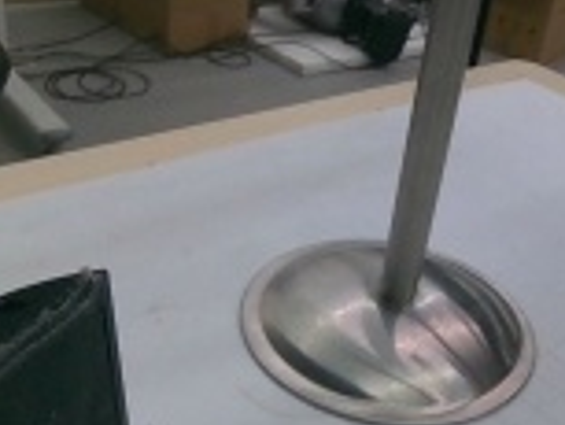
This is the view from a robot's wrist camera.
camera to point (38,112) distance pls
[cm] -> Its depth is about 194.8 cm.
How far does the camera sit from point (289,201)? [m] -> Its depth is about 0.504 m.
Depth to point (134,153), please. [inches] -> It's about 21.2 in away.
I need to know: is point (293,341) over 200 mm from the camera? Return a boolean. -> true
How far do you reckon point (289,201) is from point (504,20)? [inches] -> Straight line: 102.5 in.
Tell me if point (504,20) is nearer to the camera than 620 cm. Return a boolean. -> true
